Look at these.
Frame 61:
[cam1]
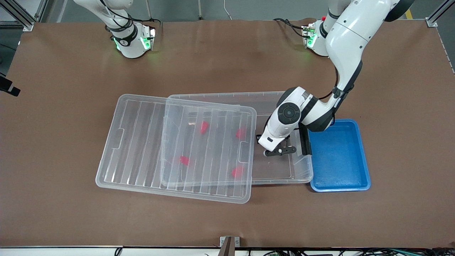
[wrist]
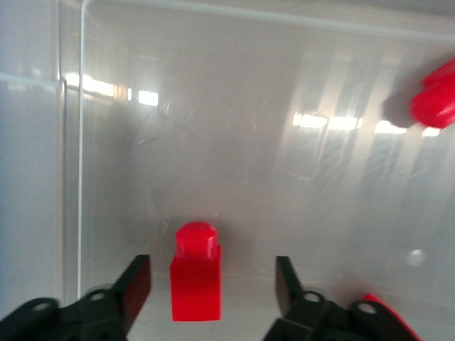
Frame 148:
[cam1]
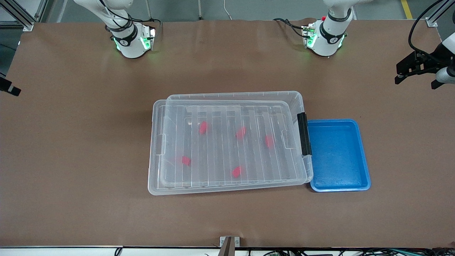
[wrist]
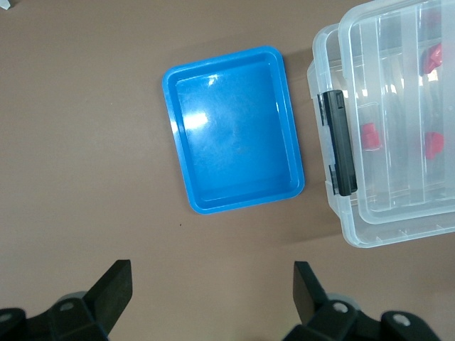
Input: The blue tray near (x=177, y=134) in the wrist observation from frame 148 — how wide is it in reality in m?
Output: 0.266
